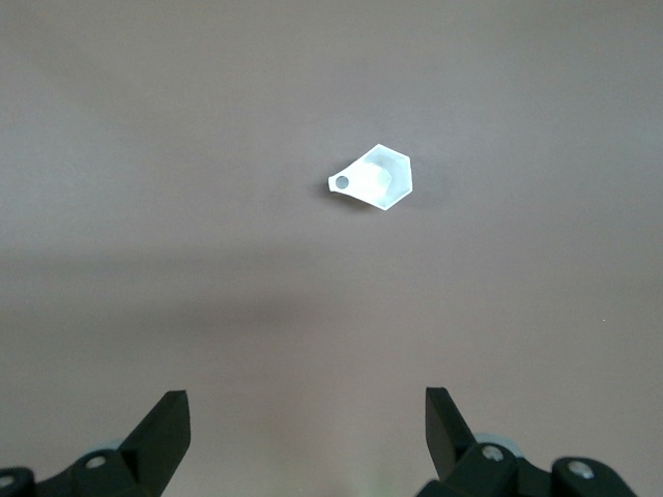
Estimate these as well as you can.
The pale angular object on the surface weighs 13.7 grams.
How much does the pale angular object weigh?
13.7 grams
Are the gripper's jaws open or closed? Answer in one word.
Open
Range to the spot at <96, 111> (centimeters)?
60
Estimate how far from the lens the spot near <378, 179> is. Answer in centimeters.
59
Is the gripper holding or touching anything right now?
No, the gripper isn't holding anything.
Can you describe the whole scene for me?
A small, pale, angular object with a round dark spot near its narrow end sits alone on a plain greyish-beige surface. Two black gripper fingers with silver screws reach in from the bottom corners, with a wide gap between them.
